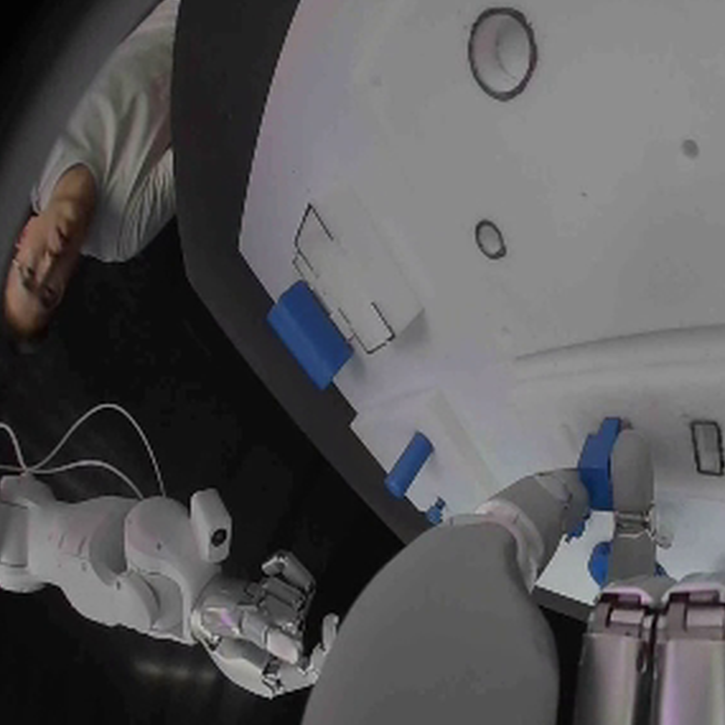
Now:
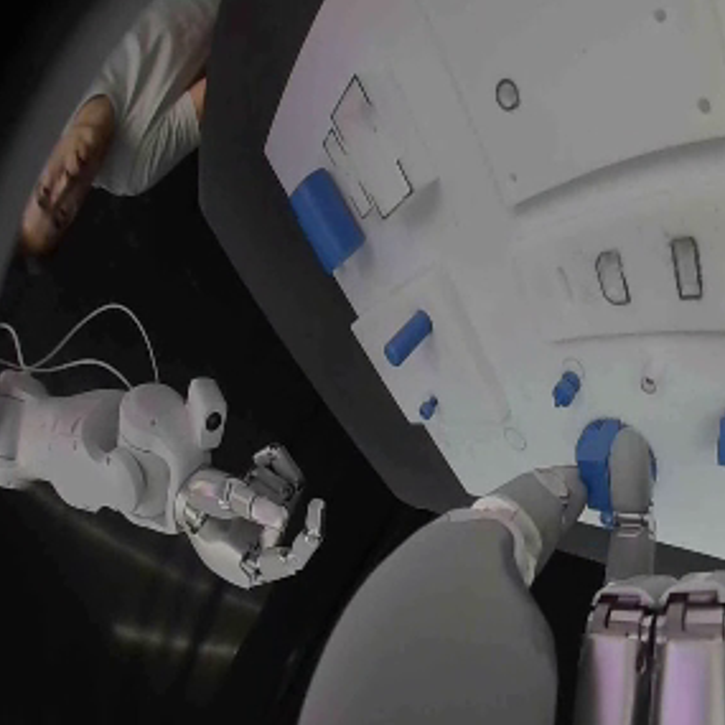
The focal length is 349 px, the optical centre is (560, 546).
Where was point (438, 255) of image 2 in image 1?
[433, 381]
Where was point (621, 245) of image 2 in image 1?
[634, 416]
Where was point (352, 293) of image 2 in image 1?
[348, 393]
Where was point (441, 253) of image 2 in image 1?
[435, 379]
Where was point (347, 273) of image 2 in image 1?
[340, 378]
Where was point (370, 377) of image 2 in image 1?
[376, 461]
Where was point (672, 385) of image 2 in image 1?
[688, 531]
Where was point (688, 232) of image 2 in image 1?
[710, 417]
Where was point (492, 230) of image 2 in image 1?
[488, 368]
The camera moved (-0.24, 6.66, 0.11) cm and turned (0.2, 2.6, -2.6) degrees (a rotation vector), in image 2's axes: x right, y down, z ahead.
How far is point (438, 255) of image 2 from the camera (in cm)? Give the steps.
Match in image 1: (433, 381)
Lens distortion: too large to triangulate
Estimated depth ≈ 18.3 cm
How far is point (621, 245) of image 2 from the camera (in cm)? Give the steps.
Match in image 1: (634, 416)
Lens distortion: too large to triangulate
Estimated depth ≈ 12.9 cm
